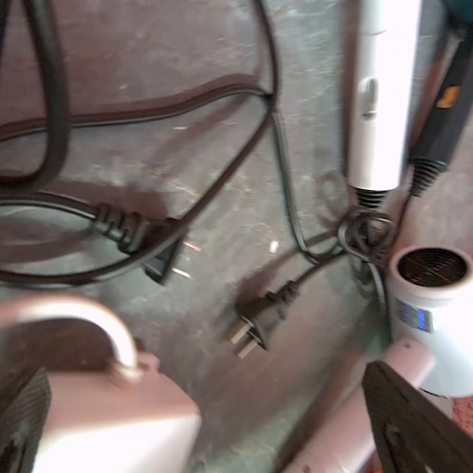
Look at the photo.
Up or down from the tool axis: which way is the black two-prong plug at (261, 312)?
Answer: Down.
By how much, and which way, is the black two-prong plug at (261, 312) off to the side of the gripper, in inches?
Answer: Right 1.3 in.
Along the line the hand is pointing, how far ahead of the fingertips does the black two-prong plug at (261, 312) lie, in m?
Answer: Approx. 0.077 m.
